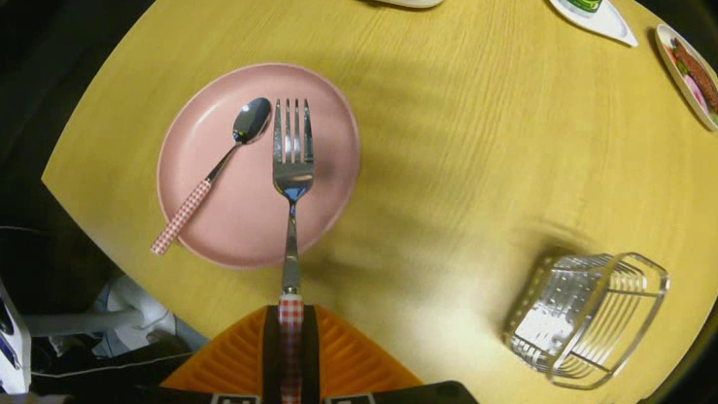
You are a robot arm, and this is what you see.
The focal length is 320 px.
Guess how far the wooden table @ <493, 118> is from the lens. In mm, please. ~263 mm
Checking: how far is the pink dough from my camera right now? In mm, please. I can't tell, because I don't see any pink dough.
Locate a spoon with one point. <216, 175>
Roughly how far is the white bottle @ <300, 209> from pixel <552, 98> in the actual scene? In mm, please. I don't see any white bottle in this image.
Find a pink plate. Give the pixel, then the depth in mm. <211, 216>, 270 mm
